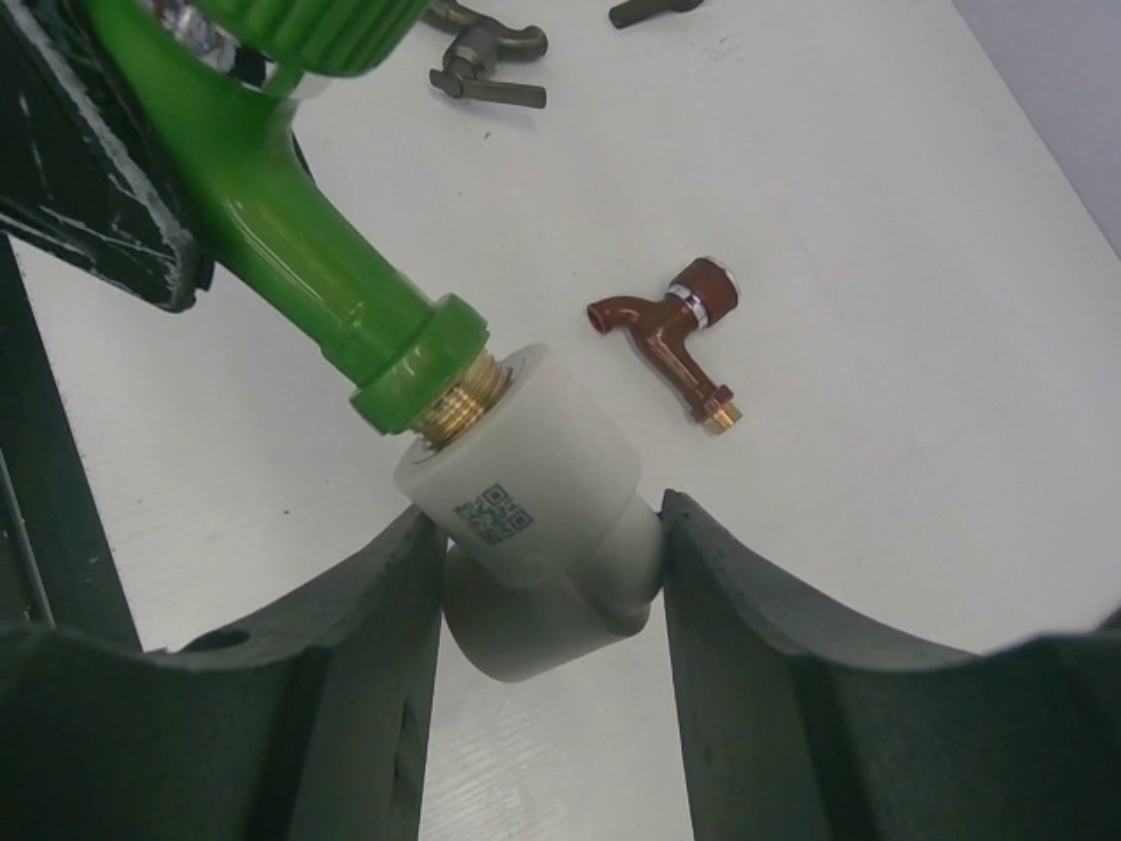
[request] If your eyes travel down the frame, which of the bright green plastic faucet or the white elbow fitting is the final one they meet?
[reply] the white elbow fitting
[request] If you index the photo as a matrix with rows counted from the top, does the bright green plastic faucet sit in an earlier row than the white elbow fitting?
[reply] yes
